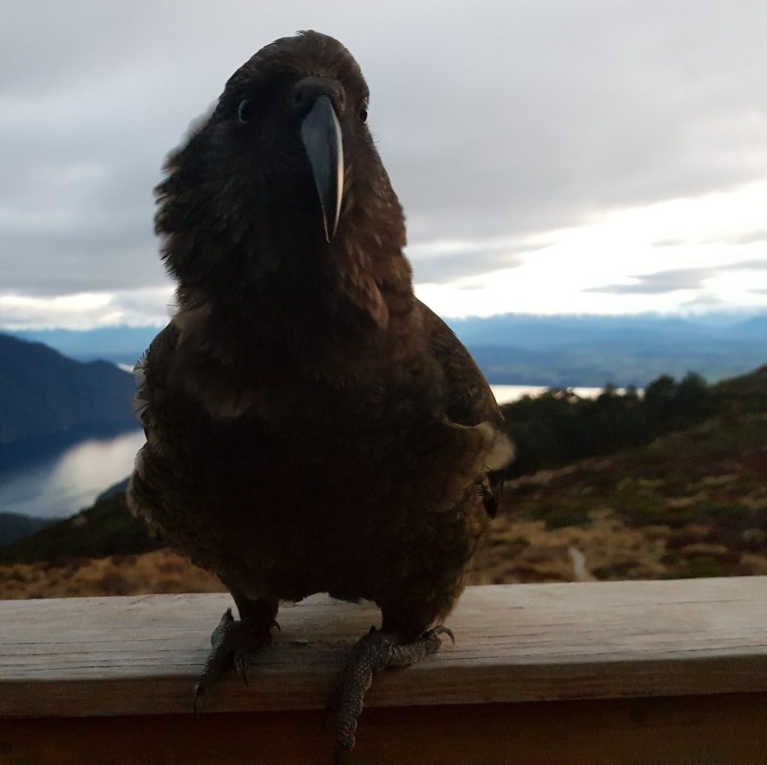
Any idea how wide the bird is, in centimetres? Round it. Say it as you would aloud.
Fifteen centimetres.

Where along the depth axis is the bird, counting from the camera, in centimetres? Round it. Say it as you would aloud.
Forty-five centimetres.

